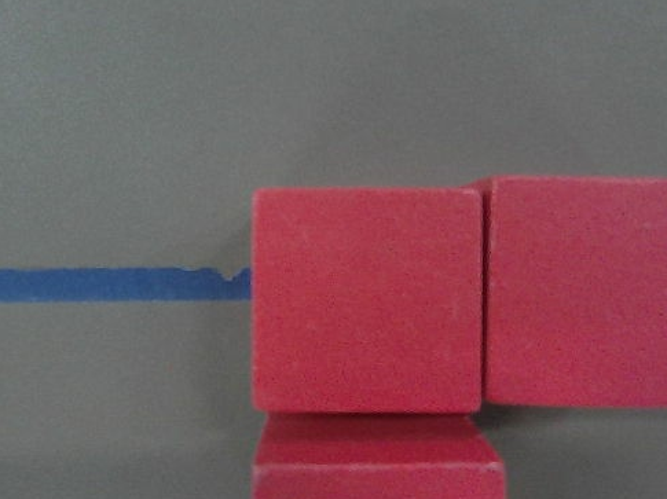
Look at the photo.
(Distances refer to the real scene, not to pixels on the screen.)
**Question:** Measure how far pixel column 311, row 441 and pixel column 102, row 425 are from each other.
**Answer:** ~8.1 centimeters

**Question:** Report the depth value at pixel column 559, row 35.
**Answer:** ~18.9 centimeters

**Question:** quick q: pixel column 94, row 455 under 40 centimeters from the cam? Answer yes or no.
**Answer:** yes

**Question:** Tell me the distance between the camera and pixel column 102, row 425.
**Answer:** ~19.1 centimeters

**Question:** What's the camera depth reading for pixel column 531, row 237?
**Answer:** ~14.2 centimeters

